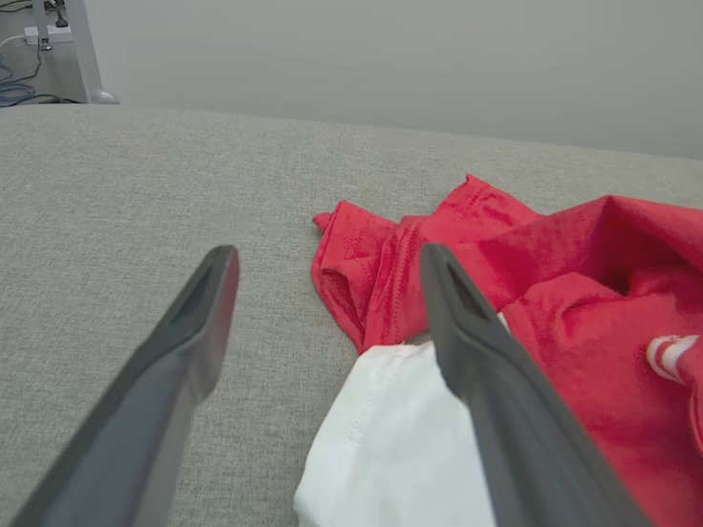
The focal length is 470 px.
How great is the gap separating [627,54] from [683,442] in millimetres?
541

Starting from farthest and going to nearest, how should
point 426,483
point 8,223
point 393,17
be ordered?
point 393,17
point 8,223
point 426,483

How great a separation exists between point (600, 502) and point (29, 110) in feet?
1.620

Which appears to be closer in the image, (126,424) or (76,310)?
(126,424)

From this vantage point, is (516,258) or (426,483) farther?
(516,258)

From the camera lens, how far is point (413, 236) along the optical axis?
25.4cm

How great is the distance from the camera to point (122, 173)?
31.4 centimetres

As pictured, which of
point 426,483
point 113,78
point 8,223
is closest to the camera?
point 426,483

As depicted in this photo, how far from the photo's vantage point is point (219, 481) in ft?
0.604

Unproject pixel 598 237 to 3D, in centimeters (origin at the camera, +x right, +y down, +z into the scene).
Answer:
(12.0, -1.3, 23.5)

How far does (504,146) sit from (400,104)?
0.849ft

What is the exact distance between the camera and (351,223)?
0.919 feet

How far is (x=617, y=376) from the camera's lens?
0.216 metres

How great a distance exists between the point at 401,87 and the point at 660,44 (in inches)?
12.44

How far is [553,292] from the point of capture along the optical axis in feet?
0.739

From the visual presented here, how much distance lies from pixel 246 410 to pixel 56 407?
0.082 meters

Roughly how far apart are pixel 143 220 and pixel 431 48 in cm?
46.1

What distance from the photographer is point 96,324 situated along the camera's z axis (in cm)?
22.2

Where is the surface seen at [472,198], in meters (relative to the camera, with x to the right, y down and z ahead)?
(0.081, -0.045, 0.321)

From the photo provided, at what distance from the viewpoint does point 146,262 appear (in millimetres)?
255

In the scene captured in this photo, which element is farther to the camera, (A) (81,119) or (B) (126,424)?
(A) (81,119)

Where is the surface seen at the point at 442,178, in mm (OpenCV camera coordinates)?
(69, -65, 357)

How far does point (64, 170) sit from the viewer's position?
31.0cm
